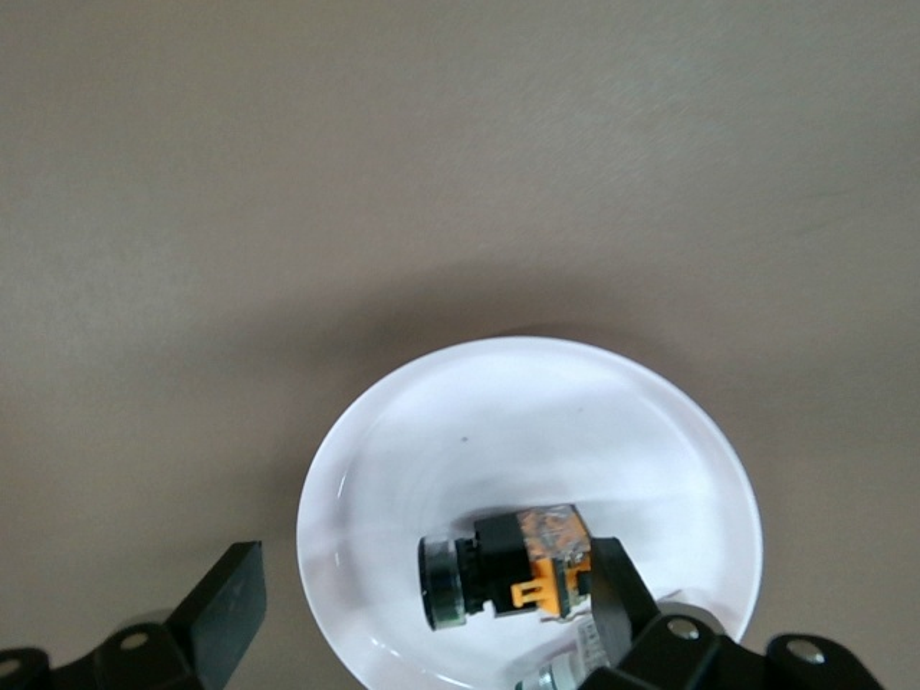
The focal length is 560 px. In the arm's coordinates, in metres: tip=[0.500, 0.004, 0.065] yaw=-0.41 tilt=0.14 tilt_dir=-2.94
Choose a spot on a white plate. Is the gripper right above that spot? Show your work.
White plate: pixel (486, 427)
Where the gripper would land: (455, 455)
Gap right in the picture ~ 0.013 m
Gap up in the picture ~ 0.013 m
Picture right, in the arm's axes = (cos(yaw), sin(yaw)) = (cos(-0.41), sin(-0.41)) = (0.917, -0.399)
Picture up, in the arm's axes = (-sin(yaw), cos(yaw)) = (0.399, 0.917)
Move = gap right * picture right + gap up * picture up = 0.013 * (0.917, -0.399) + 0.013 * (0.399, 0.917) = (0.017, 0.007) m
Goal = tip + move = (0.500, 0.004) + (0.017, 0.007) = (0.517, 0.011) m
Distance to move = sqrt(0.017**2 + 0.007**2) = 0.018 m
Lined up (within 0.02 m)? 0.018 < 0.02, so yes
